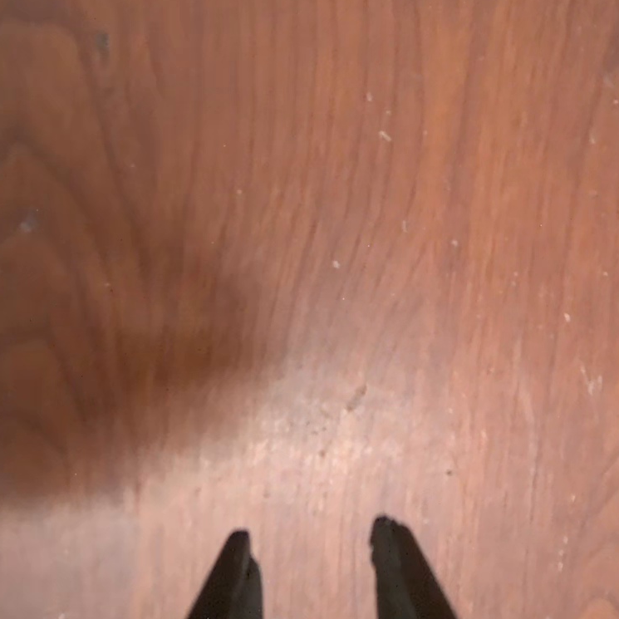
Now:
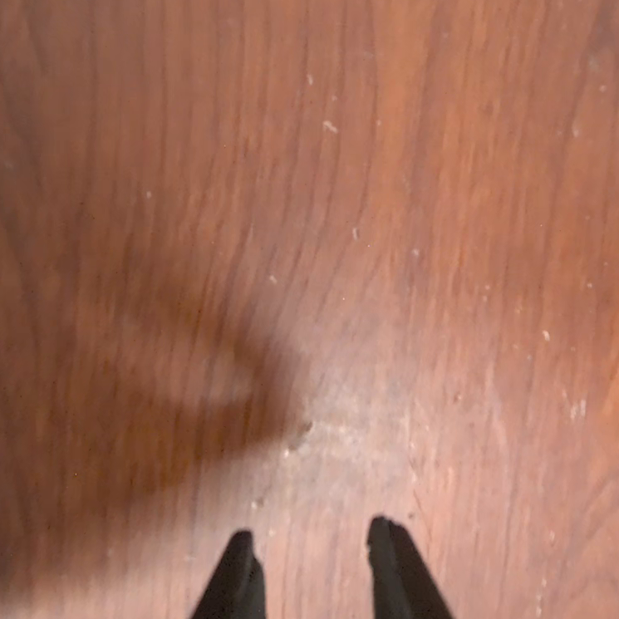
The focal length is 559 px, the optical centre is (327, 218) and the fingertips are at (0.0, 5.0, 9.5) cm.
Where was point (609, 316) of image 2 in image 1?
out of view
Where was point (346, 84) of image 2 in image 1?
[398, 100]
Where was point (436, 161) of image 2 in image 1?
[473, 165]
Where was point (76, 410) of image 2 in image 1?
[177, 370]
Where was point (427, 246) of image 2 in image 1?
[464, 237]
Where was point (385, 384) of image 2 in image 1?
[428, 355]
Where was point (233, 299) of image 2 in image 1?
[304, 279]
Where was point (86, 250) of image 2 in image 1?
[189, 237]
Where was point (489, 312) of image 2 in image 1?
[517, 296]
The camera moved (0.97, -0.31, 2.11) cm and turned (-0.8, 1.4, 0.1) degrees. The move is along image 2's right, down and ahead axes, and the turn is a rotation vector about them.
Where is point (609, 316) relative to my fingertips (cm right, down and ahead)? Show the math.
In image 1: out of view, so can't triangulate
Estimated depth: about 13.9 cm
Right of the camera = (x - centre x) * depth / focal length = (609 - 327) * 13.9 / 559 = 7.0 cm
Down from the camera = (y - centre y) * depth / focal length = (316 - 218) * 13.9 / 559 = 2.4 cm
Offset = (right, down, depth) - fingertips = (7.0, 2.4, 13.9) - (0.0, 5.0, 9.5) = (7.0, -2.6, 4.4) cm
Between the fingers? no
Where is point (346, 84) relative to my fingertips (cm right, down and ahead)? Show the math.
In image 1: (398, 100)
Lens distortion: small
Without the rotation = (398, 100) rotated by (0.8, -1.4, -0.1) degrees = (384, 92)
Parallax in x = 384 - 346 = 38 px
Pixels from centre = 384 - 327 = 57 px
Depth = (focal length * move right - pixels from centre * move ahead) / parallax = (559 * 0.97 - 57 * 2.11) / 38 = (542.23 - 120.27) / 38 = 421.96 / 38 = 11.1 cm
Right of the camera: about 0.4 cm
Down from the camera: about -2.5 cm
Offset = (right, down, depth) - fingertips = (0.4, -2.5, 11.1) - (0.0, 5.0, 9.5) = (0.4, -7.5, 1.6) cm
Between the fingers? no
